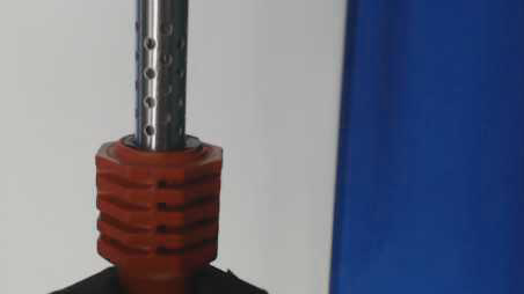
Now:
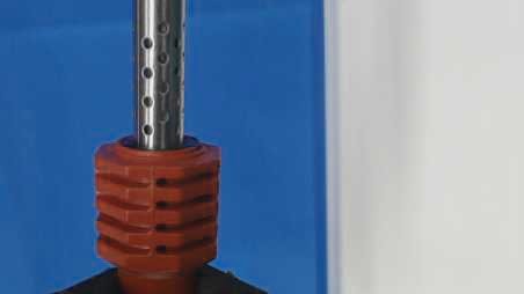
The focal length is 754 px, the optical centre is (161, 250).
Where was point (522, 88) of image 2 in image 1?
[6, 113]
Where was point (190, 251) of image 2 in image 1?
moved
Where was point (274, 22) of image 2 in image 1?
out of view
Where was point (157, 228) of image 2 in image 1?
moved
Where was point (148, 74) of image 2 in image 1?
moved
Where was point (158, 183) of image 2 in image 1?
moved
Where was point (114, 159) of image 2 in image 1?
moved
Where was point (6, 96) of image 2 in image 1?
out of view
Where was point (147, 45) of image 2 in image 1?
moved
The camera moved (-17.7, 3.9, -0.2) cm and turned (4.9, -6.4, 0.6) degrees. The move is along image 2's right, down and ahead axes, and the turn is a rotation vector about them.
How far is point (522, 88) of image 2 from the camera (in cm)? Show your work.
Match in image 1: (6, 113)
Lens distortion: small
With the camera's turn undone = (6, 113) rotated by (-4.9, 6.4, -0.6) degrees = (92, 182)
Shift in x = 92 − 522 = -430 px
Pixels from centre = 92 − 161 = -69 px
Depth = (focal length × move right − pixels from centre × move ahead) ÷ shift = (754 × (-17.7) − (-69) × (-0.2)) ÷ (-430) = (-13345.8 − 13.8) ÷ (-430) = -13359.6 ÷ (-430) = 31.1 cm
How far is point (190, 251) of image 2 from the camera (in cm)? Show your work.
Match in image 1: it moved, so can't triangulate
Depth ≈ 14.7 cm
